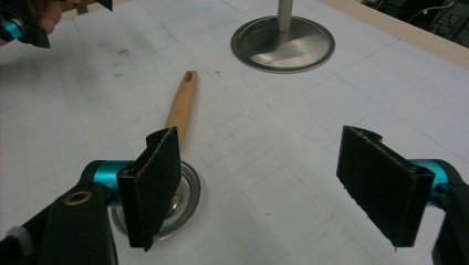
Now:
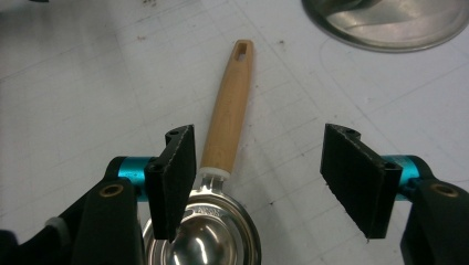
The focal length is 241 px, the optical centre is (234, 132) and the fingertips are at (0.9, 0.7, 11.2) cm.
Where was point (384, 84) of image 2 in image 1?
[284, 91]
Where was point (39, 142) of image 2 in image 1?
[33, 148]
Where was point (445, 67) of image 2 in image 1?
[320, 79]
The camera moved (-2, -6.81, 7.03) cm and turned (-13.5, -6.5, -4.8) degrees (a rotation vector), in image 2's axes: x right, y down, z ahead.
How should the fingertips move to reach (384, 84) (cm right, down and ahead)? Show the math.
Same point in image 1: (284, 91)
Lens distortion: small
Corrected for the turn = (284, 91) rotated by (13.5, 6.5, 4.8) degrees = (324, 33)
Disparity in x = 324 - 384 = -60 px
Pixels from centre = 324 - 234 = 90 px
Depth = (focal length * move right - pixels from centre * move ahead) / disparity = (241 * (-2) - 90 * 7.03) / (-60) = (-482 - 632.7) / (-60) = -1114.7 / (-60) = 18.6 cm
Right of the camera ~ 11.7 cm
Down from the camera ~ -3.7 cm
From the fingertips = (right, down, depth) - fingertips = (11.7, -3.7, 18.6) - (0.9, 0.7, 11.2) = (10.8, -4.4, 7.4) cm
Is that point where the fingertips would close? no
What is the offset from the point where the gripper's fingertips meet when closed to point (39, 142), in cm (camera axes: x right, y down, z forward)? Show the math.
Same point in image 1: (33, 148)
Lens distortion: small
Corrected for the turn = (33, 148) rotated by (13.5, 6.5, 4.8) degrees = (74, 77)
Disparity in y = 77 - 142 = -65 px
Pixels from centre = 77 - 132 = -55 px
Depth = (focal length * move down - pixels from centre * move ahead) / disparity = (241 * (-6.81) - (-55) * 7.03) / (-65) = (-1641.21 - (-386.65)) / (-65) = -1254.56 / (-65) = 19.3 cm
Right of the camera ~ -15.8 cm
Down from the camera ~ 0.9 cm
From the fingertips = (right, down, depth) - fingertips = (-15.8, 0.9, 19.3) - (0.9, 0.7, 11.2) = (-16.7, 0.2, 8.1) cm
Is that point where the fingertips would close? no
